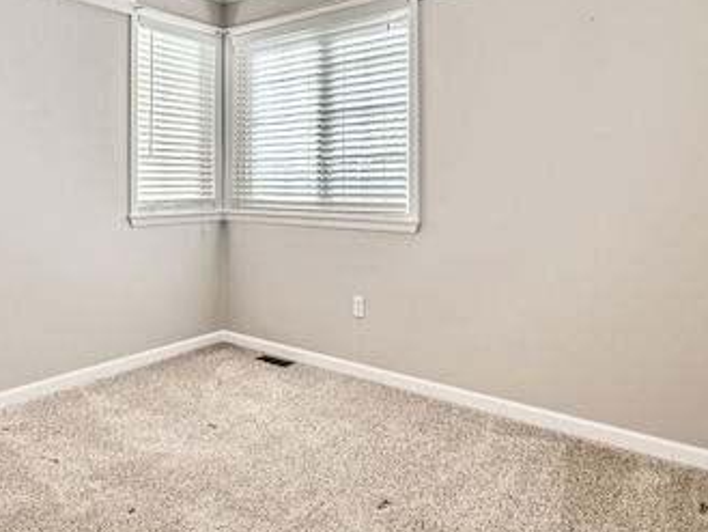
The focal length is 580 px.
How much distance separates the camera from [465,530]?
2.17 meters

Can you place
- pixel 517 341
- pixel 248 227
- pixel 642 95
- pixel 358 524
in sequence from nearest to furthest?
pixel 358 524 < pixel 642 95 < pixel 517 341 < pixel 248 227

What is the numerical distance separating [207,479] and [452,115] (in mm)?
2105

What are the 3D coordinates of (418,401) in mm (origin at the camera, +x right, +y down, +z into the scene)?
(311, 690, 3338)

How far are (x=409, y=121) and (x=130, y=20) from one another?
181 cm

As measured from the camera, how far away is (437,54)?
3.12 metres

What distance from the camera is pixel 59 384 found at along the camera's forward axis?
3170 millimetres

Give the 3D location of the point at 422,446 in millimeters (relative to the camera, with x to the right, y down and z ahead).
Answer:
(274, 768, 2798)

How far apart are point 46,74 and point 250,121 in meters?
1.45

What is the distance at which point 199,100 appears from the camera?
12.6 feet

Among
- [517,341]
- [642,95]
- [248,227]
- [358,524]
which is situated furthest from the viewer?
[248,227]

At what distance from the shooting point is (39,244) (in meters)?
2.97

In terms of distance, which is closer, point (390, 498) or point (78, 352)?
point (390, 498)

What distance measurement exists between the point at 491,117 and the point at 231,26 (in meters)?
2.06

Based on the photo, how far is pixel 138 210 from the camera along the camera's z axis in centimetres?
349

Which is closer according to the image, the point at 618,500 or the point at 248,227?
the point at 618,500

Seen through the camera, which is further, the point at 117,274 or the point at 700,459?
the point at 117,274

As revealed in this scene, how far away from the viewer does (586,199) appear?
2826mm

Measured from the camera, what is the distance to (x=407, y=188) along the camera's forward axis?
10.9 feet

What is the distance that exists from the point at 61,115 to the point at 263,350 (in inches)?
79.3

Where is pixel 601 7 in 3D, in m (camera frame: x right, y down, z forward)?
(1.09, -1.17, 2.65)

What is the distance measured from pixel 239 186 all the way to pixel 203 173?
0.91ft

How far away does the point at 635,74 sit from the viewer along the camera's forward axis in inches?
103
